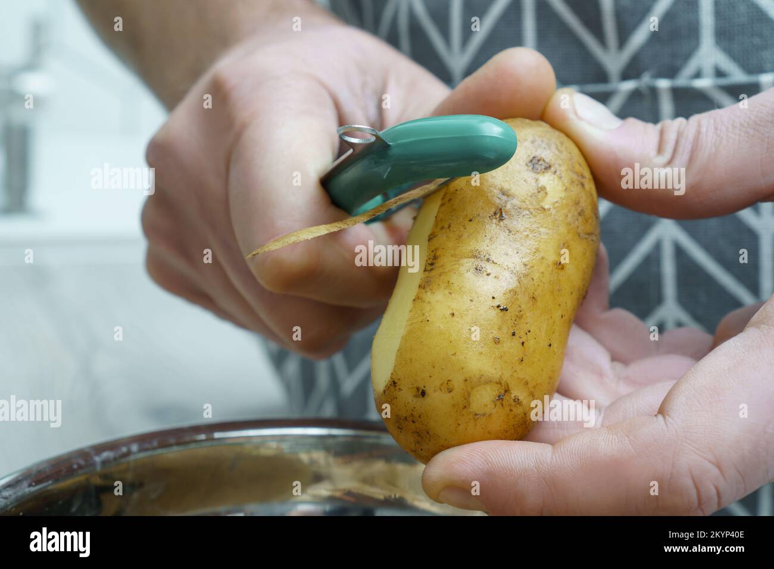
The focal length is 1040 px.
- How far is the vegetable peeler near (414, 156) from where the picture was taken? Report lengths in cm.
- Looks like 29.7 cm.
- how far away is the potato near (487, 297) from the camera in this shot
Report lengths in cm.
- The depth is 30.2 cm.
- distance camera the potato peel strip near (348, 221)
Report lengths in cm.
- Roughly 30.9 cm.
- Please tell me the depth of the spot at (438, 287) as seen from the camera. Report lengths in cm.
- It's roughly 30.4 cm from the lens.
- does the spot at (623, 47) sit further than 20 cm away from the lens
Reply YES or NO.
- YES
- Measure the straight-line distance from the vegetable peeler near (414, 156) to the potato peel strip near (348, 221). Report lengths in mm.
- ~29 mm
